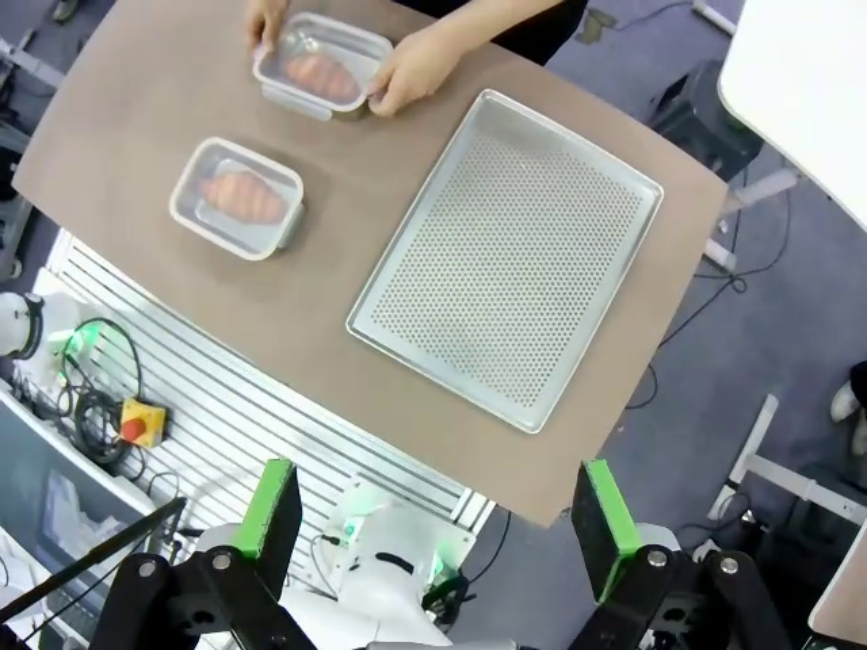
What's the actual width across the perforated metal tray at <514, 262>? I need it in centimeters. 30.8 cm
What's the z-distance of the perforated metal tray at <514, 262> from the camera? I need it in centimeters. 66.6 cm
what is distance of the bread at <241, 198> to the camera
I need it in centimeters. 63.7 cm
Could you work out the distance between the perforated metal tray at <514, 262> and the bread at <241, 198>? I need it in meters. 0.392 m
